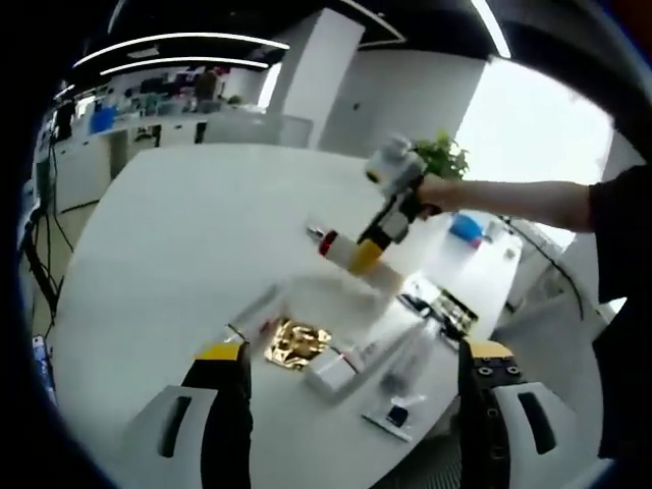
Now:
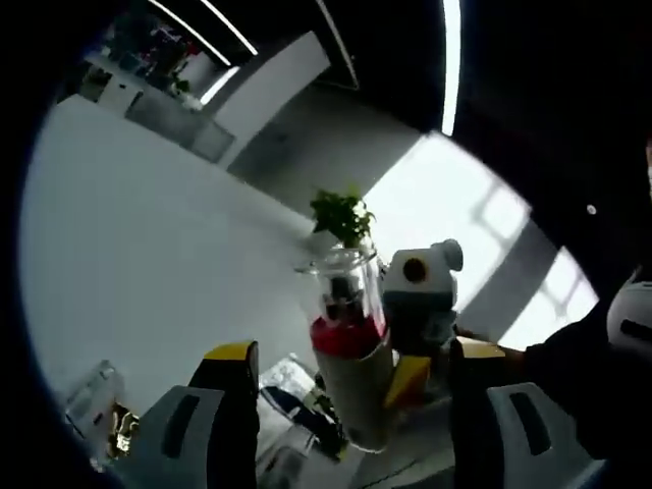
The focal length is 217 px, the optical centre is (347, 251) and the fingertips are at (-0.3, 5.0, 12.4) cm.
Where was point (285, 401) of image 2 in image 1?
[417, 304]
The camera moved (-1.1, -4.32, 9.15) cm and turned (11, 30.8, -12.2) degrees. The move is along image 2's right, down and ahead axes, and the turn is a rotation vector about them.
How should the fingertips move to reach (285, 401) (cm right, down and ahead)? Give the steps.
Same point in image 1: (417, 304)
Lens distortion: too large to triangulate
Depth: about 22.5 cm
Right of the camera: about -8.1 cm
Down from the camera: about 19.8 cm
Offset = (right, down, depth) - fingertips = (-8.1, 19.8, 22.5) - (-0.3, 5.0, 12.4) = (-7.8, 14.8, 10.1) cm
Would the fingertips close on that exact spot? no
